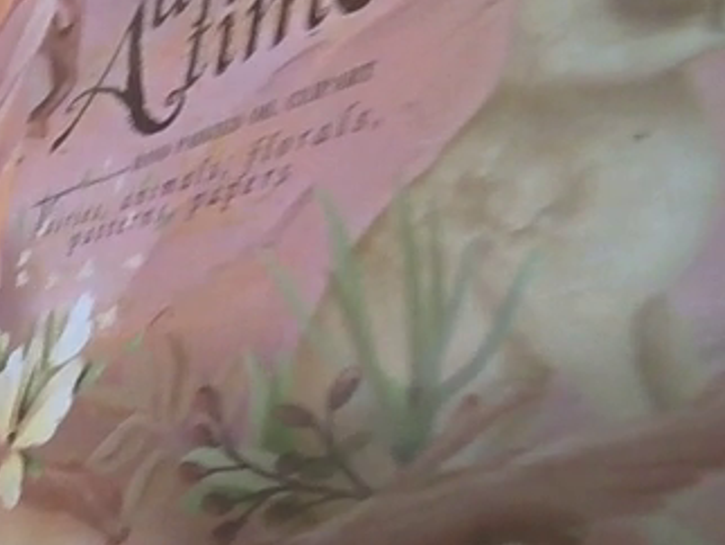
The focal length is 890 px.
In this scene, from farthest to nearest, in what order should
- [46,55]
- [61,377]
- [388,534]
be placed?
[46,55] → [61,377] → [388,534]

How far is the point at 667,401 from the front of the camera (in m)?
0.069

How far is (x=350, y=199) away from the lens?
97 mm

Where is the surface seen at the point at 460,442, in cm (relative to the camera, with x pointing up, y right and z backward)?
(-1.5, 0.8, -7.8)

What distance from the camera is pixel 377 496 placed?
8.1 cm

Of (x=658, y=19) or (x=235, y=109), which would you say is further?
(x=235, y=109)

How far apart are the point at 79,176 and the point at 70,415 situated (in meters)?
0.041

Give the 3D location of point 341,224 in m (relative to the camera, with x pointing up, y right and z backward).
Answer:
(0.005, -0.002, -0.096)

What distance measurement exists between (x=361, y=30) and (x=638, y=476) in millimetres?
60

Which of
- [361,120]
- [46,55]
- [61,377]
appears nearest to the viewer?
[361,120]

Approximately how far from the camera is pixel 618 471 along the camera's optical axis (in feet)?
0.230

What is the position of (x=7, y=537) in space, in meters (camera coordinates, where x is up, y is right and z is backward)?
(-0.037, -0.049, -0.116)

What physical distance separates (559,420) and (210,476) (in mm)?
40

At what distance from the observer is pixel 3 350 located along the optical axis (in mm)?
136

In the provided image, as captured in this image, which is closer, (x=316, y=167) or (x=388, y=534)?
(x=388, y=534)

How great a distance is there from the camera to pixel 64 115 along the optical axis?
0.149m

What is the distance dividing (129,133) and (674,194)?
8.4 cm

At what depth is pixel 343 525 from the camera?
3.25 inches

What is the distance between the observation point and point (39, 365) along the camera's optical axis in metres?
0.127

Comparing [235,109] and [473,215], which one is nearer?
[473,215]

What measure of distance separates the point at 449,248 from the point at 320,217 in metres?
0.018

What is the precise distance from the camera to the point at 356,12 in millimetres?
108

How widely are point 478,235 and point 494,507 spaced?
0.025 meters
